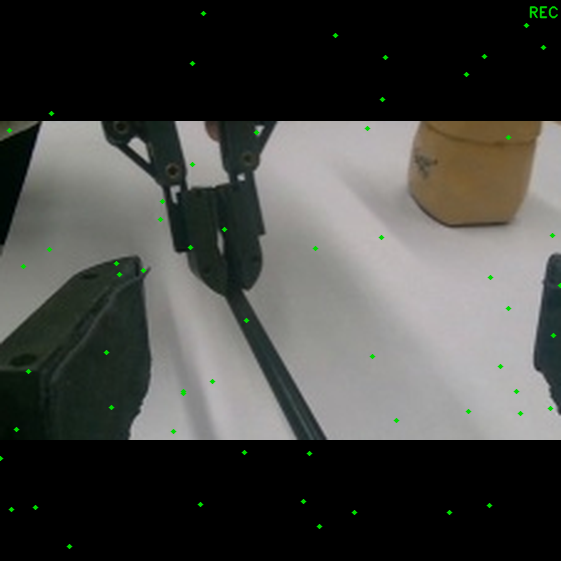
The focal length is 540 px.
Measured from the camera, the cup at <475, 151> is 308 millimeters away.
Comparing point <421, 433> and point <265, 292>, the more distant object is point <265, 292>.
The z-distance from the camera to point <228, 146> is 195 millimeters.
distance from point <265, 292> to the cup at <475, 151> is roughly 150 millimeters
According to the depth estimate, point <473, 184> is 318 millimeters from the camera.
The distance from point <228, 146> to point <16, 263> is 160 millimeters.
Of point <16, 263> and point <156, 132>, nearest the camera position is point <156, 132>.
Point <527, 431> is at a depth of 204 millimeters.
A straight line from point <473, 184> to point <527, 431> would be 164 millimeters long.
